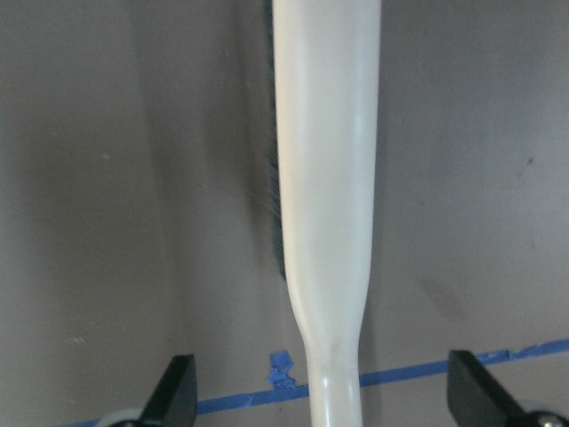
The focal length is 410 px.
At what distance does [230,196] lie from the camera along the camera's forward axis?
0.211m

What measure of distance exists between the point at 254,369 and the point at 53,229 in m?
0.136

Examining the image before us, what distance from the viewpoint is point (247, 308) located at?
0.768 feet

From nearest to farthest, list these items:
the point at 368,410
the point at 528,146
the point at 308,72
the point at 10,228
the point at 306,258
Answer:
the point at 308,72, the point at 306,258, the point at 10,228, the point at 528,146, the point at 368,410

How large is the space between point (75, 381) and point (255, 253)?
12.6cm

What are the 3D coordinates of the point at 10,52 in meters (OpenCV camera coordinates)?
(-0.118, -0.069, 0.175)

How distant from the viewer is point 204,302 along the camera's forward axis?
0.750ft

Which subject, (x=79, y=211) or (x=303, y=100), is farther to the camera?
(x=79, y=211)

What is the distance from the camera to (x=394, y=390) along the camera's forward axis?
271 millimetres

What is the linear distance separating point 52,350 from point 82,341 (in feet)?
0.055

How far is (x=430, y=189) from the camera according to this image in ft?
0.748

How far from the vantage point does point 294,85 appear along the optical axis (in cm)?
14.8

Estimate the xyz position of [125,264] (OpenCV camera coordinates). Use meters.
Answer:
(-0.084, 0.026, 0.215)

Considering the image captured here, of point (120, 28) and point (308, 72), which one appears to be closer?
point (308, 72)

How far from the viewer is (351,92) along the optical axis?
0.151 meters

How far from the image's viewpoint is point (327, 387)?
19.5 centimetres

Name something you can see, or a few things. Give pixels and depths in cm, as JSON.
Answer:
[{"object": "brush handle", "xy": [324, 178], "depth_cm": 15.9}]

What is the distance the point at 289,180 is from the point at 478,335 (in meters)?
0.188
